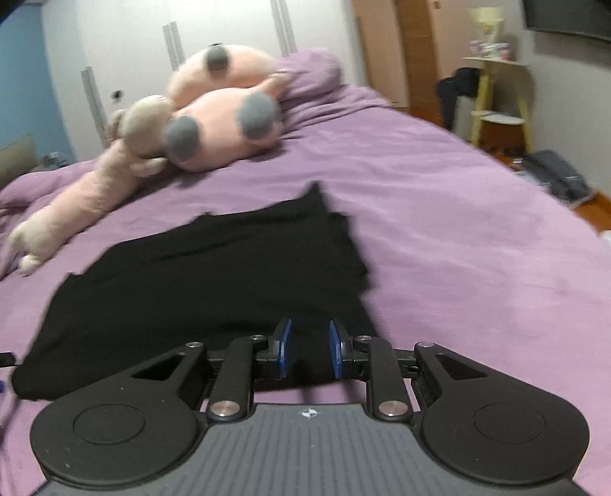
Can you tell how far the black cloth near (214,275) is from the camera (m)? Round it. It's roughly 0.27 m from the lens.
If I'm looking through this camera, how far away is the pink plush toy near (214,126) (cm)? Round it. Estimated at 58 cm.
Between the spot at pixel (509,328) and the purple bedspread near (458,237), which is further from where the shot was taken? The purple bedspread near (458,237) is deeper.
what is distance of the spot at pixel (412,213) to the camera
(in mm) Roughly 311 mm.
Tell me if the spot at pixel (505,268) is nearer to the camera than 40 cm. yep
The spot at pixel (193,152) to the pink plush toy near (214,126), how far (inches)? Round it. Approximately 3 in.
